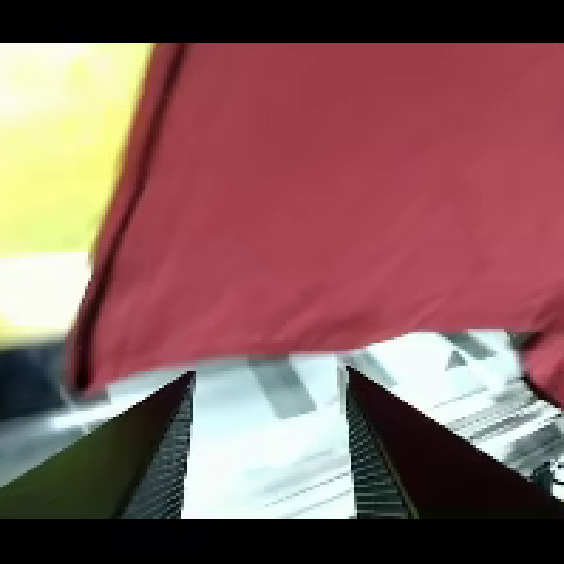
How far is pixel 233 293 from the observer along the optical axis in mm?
265

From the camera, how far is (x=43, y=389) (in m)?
0.240

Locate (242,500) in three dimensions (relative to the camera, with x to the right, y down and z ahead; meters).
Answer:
(-0.023, 0.127, 0.393)

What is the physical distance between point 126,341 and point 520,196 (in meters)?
0.208

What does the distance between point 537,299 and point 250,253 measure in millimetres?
263

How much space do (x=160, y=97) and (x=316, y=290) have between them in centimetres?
13.0

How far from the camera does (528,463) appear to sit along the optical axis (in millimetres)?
723

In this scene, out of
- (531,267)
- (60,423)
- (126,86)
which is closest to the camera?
(126,86)

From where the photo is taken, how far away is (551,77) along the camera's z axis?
285 mm

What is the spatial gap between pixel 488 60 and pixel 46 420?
0.696 feet

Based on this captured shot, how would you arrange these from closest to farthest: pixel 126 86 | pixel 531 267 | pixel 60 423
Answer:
pixel 126 86
pixel 60 423
pixel 531 267

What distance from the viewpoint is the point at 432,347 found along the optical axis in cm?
40.2

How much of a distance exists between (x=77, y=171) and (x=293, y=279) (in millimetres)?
114

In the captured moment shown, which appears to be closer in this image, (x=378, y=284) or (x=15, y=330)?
(x=15, y=330)

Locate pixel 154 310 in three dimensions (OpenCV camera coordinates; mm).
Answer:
(-46, 10, 245)

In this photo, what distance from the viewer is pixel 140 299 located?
0.237m

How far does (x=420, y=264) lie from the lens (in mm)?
332

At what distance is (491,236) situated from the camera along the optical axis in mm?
354

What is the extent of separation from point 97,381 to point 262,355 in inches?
3.12

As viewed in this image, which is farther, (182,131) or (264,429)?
(264,429)

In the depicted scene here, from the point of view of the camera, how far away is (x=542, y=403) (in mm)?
601

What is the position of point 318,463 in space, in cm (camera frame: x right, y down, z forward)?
(2.3, 11.2, 42.0)

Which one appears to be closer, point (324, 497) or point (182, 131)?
point (182, 131)
